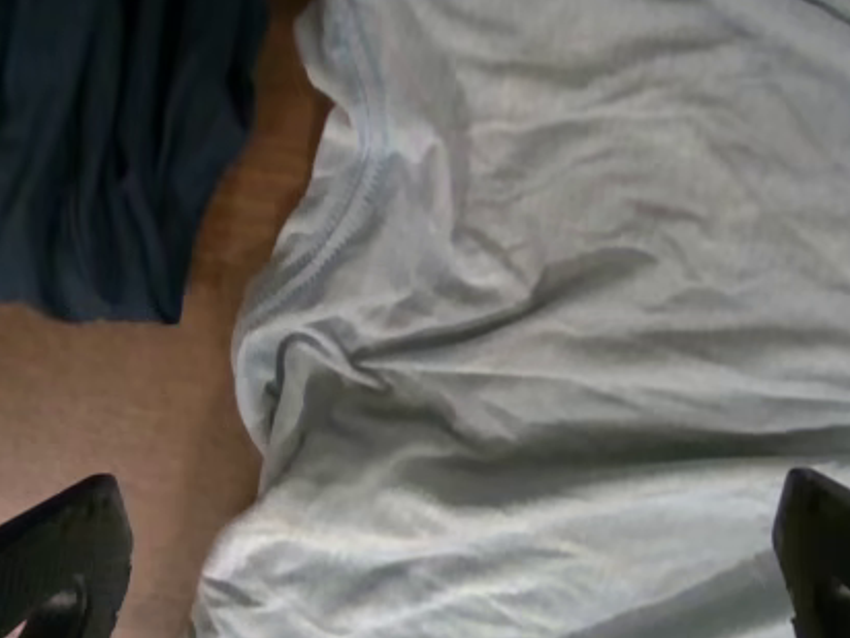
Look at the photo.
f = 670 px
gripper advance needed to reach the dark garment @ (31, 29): 11.2 cm
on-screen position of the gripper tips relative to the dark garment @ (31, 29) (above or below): below
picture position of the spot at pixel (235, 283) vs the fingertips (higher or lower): higher
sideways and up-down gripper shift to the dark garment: 11.0 cm left; 5.3 cm up
